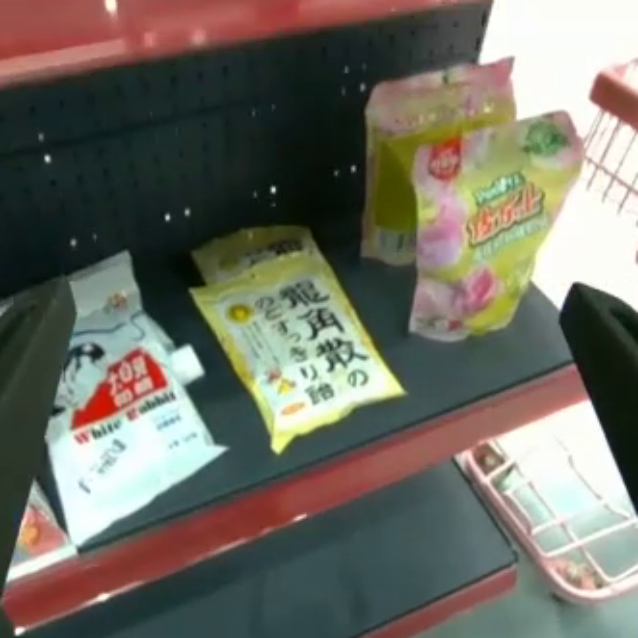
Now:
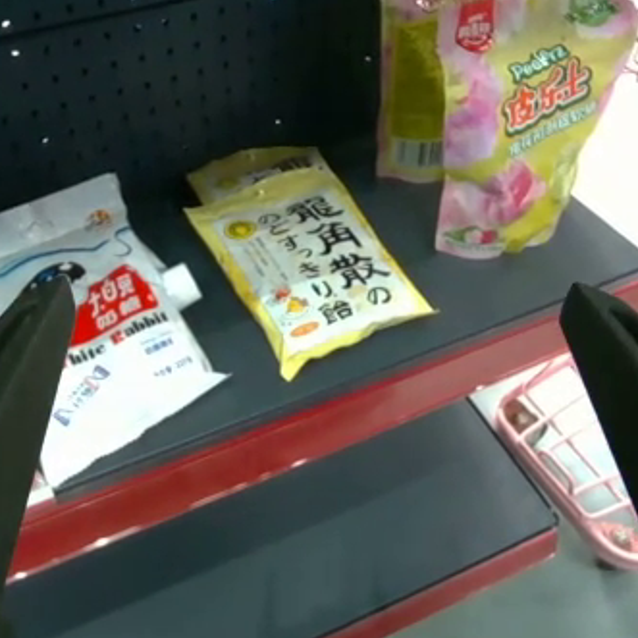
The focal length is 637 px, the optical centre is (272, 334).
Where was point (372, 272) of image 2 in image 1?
[353, 356]
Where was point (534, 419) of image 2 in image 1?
[501, 461]
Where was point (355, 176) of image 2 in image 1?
[341, 256]
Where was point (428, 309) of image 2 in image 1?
[400, 391]
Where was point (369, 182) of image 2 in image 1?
[353, 262]
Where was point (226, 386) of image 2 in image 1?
[225, 458]
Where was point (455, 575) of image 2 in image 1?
[422, 607]
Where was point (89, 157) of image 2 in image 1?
[106, 237]
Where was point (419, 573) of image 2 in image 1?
[389, 605]
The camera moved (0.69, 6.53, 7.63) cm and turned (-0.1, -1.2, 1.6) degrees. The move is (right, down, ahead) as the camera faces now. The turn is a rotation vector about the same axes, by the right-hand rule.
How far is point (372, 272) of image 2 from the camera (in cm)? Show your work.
Same point in image 1: (353, 356)
Lens distortion: small
Without the rotation = (353, 356) rotated by (0.1, 1.2, -1.6) degrees = (367, 352)
Parallax in y = 352 - 272 = 80 px
Pixels from centre = 352 - 334 = 18 px
Depth = (focal length * move down - pixels from centre * move ahead) / parallax = (637 * 6.53 - 18 * 7.63) / 80 = (4159.61 - 137.34) / 80 = 4022.27 / 80 = 50.3 cm
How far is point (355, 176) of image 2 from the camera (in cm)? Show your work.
Same point in image 1: (341, 256)
Lens distortion: small
Without the rotation = (341, 256) rotated by (0.1, 1.2, -1.6) degrees = (352, 253)
Parallax in y = 253 - 176 = 77 px
Pixels from centre = 253 - 334 = -81 px
Depth = (focal length * move down - pixels from centre * move ahead) / parallax = (637 * 6.53 - (-81) * 7.63) / 77 = (4159.61 - (-618.03)) / 77 = 4777.64 / 77 = 62.0 cm
